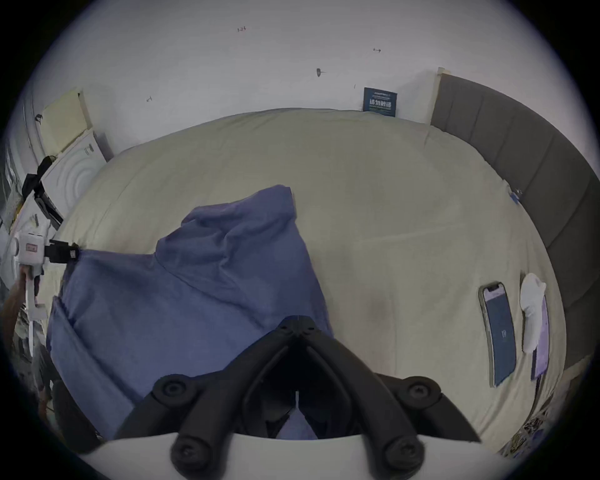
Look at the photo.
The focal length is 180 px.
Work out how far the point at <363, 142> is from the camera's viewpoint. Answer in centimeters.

around 37.2cm

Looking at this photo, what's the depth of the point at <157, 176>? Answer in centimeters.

around 34.3cm

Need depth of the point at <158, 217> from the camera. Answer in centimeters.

around 24.4cm

